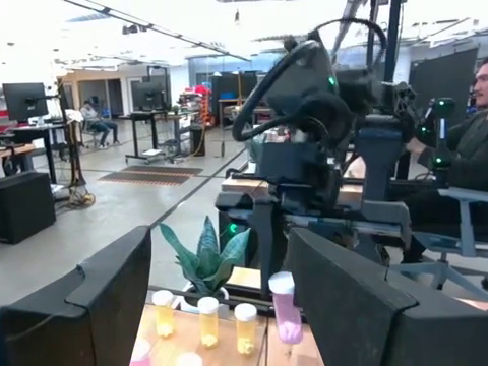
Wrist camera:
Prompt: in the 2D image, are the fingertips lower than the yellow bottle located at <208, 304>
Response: No.

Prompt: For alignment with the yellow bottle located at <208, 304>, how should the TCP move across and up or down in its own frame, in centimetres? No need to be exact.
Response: Right by 1 centimeter, down by 24 centimeters.

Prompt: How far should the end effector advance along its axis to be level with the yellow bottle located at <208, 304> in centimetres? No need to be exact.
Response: 26 centimeters.

